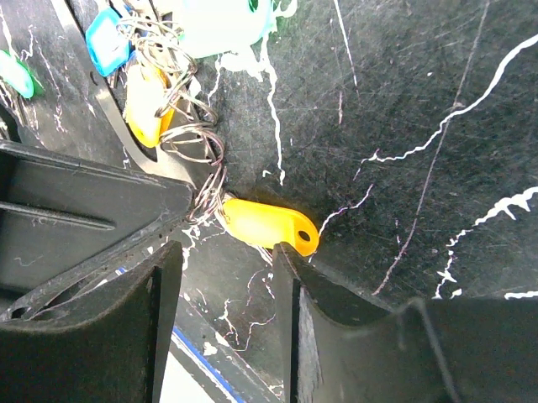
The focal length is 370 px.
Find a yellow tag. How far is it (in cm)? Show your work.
Position in the image: (265, 226)
Edges: (266, 247), (274, 206)
Apparent size = √((274 − 266)² + (247 − 206)²) = 42 px
True size ≈ 1.8 cm
Distance = focal length × true size / apparent size = 370 × 1.8 / 42 = 15.9 cm
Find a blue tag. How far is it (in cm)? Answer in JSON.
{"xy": [108, 46], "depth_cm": 16.8}
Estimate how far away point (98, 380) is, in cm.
6.3
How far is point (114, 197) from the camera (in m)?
0.148
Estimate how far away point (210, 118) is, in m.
0.152
